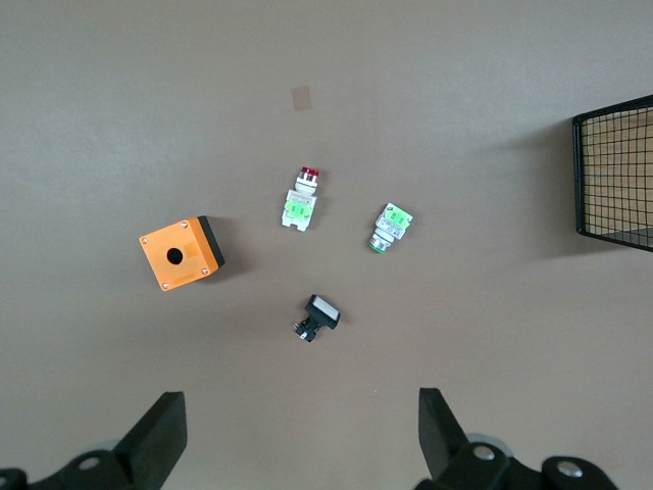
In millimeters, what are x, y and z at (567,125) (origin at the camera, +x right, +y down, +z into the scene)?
(312, -163, 514)

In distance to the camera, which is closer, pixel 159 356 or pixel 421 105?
pixel 421 105

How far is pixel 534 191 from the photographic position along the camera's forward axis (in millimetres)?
531

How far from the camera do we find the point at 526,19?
49.4 centimetres

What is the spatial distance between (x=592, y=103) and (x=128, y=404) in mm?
797

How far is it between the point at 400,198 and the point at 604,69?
0.993 feet

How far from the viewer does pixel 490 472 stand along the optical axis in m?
0.097

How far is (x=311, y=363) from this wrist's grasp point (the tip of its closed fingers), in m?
0.441

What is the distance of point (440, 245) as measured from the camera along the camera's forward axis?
550 mm

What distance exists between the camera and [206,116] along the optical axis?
53.4 cm

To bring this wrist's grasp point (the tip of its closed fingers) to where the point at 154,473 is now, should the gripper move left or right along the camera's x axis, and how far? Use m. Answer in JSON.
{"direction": "left", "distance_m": 0.045}

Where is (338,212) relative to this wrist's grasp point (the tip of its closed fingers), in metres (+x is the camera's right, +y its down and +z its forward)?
(0.022, -0.113, 0.385)

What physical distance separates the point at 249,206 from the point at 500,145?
0.349 metres

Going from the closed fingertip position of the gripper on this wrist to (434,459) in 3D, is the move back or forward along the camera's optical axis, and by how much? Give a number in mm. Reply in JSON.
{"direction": "back", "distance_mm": 37}

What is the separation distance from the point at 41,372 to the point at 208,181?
1.343ft

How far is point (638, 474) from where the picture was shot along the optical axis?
59.9cm

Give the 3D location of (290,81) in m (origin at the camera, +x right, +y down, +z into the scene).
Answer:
(-0.052, -0.222, 0.521)

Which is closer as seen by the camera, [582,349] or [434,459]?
[434,459]

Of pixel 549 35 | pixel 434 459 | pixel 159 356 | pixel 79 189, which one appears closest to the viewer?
pixel 434 459

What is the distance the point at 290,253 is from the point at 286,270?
0.081 ft

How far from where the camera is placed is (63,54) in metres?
0.528

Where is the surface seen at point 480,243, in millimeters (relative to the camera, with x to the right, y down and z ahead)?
(208, -8, 547)

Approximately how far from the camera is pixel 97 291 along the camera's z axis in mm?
587

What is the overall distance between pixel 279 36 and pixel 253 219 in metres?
0.244

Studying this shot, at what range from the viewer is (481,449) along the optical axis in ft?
0.345

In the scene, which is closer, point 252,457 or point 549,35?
point 549,35

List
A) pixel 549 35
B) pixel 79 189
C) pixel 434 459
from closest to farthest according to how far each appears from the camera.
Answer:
pixel 434 459
pixel 549 35
pixel 79 189
